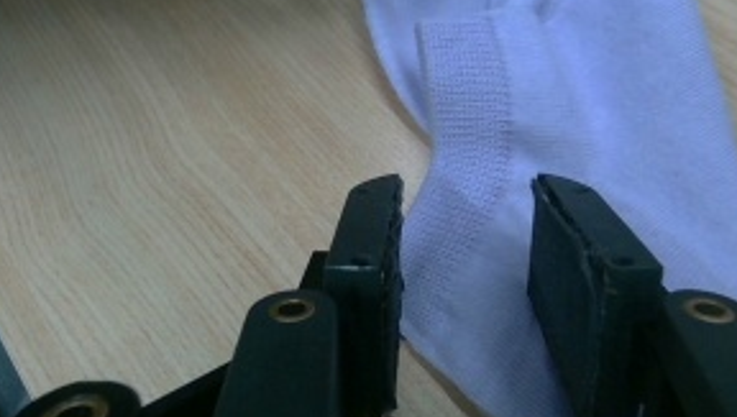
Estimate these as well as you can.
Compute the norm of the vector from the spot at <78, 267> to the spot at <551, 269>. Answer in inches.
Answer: 4.3 in
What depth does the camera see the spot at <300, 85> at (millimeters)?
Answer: 145 mm from the camera.
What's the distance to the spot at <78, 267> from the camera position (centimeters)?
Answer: That's 13.6 cm.
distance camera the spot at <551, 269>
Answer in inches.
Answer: 3.3 in.
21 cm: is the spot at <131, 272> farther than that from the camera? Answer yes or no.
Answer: no
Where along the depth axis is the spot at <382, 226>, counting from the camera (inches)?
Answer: Somewhere near 3.2 in.
